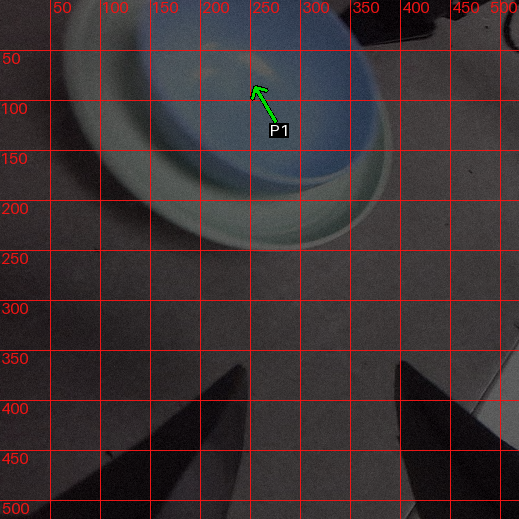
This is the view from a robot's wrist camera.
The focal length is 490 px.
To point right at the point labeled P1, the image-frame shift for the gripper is up.
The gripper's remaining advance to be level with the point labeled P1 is 28.0 cm.
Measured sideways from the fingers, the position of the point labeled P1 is 5.1 cm left.
